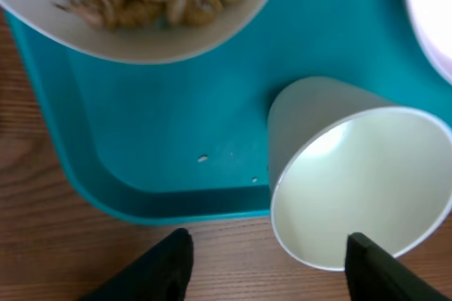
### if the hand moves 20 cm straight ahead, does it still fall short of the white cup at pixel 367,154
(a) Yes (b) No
b

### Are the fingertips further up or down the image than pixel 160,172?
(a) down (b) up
a

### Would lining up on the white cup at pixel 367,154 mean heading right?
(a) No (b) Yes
b

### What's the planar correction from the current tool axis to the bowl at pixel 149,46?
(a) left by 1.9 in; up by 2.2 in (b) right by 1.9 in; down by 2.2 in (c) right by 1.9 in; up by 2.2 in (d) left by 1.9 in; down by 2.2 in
a

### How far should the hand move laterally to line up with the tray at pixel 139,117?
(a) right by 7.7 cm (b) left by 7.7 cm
b

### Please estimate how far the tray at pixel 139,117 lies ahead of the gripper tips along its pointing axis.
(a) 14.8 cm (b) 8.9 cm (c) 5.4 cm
b

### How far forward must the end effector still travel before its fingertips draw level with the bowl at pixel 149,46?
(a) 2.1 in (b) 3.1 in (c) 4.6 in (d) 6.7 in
a

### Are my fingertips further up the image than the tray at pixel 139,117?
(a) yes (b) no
b

